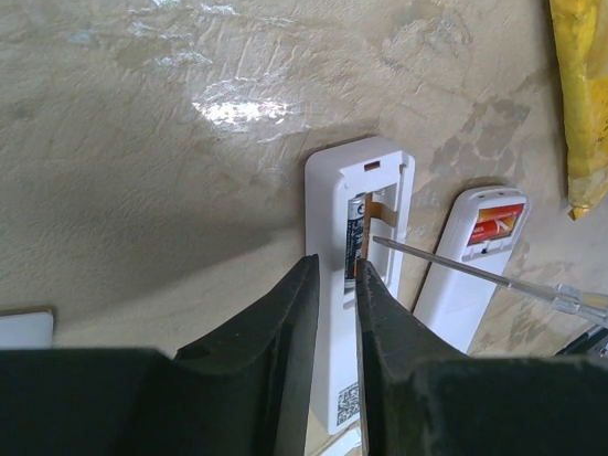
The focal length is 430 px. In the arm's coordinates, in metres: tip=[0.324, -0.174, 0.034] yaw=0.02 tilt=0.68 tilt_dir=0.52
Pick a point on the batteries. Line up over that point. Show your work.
Batteries: pixel (355, 241)
Where the gripper would land: (333, 262)
Error right in the image ≈ 0.011 m
Error up in the image ≈ 0.004 m
Image right, in the arm's axes = (cos(yaw), sin(yaw)) = (cos(0.02), sin(0.02)) = (1.000, 0.020)
Image up, in the arm's axes = (-sin(yaw), cos(yaw)) = (-0.020, 1.000)
Move = error right * image right + error up * image up = 0.011 * (1.000, 0.020) + 0.004 * (-0.020, 1.000) = (0.011, 0.004) m
Goal = tip + move = (0.324, -0.174) + (0.011, 0.004) = (0.335, -0.170) m
Length of the move = sqrt(0.011^2 + 0.004^2) = 0.012 m
Lined up to begin with (within 0.02 m)? 0.012 < 0.02, so yes
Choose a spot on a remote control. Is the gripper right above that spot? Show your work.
Remote control: pixel (331, 346)
Where the gripper would land: (333, 262)
Error right in the image ≈ -0.003 m
Error up in the image ≈ -0.040 m
Image right, in the arm's axes = (cos(yaw), sin(yaw)) = (cos(0.02), sin(0.02)) = (1.000, 0.020)
Image up, in the arm's axes = (-sin(yaw), cos(yaw)) = (-0.020, 1.000)
Move = error right * image right + error up * image up = -0.003 * (1.000, 0.020) + (-0.040) * (-0.020, 1.000) = (-0.002, -0.040) m
Goal = tip + move = (0.324, -0.174) + (-0.002, -0.040) = (0.322, -0.214) m
Length of the move = sqrt((-0.002)^2 + (-0.040)^2) = 0.040 m
Lined up (within 0.02 m)? 0.040 >= 0.02, so no
